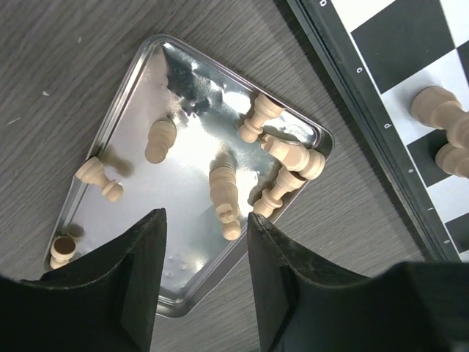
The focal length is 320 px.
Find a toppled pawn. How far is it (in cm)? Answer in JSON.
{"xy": [91, 172], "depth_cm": 18.0}
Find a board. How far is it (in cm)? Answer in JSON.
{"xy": [397, 47], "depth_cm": 14.2}
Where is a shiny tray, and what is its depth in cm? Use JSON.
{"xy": [179, 87], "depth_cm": 17.0}
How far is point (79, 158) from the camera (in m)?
0.194
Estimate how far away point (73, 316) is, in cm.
5.1
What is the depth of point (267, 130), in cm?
18.4
